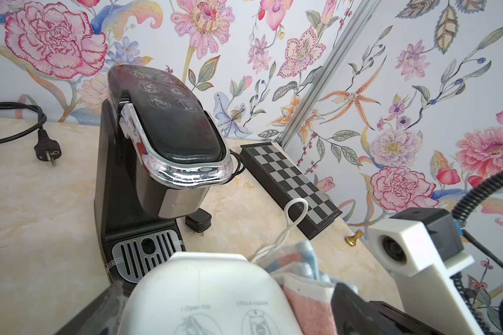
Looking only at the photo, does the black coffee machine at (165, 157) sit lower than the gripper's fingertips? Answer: No
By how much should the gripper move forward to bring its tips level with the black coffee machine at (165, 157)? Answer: Around 4.2 in
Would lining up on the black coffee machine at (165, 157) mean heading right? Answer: No
